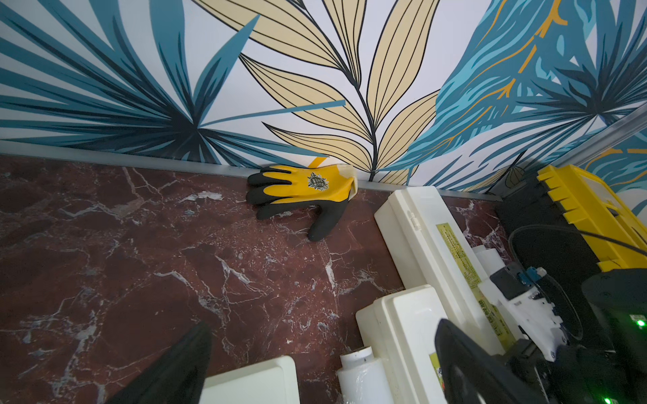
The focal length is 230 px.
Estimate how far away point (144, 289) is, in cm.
25.4
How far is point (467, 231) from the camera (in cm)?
54.3
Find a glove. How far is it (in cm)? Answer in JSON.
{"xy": [290, 188], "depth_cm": 37.6}
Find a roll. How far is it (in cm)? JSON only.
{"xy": [362, 376], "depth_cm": 24.3}
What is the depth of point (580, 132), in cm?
54.9
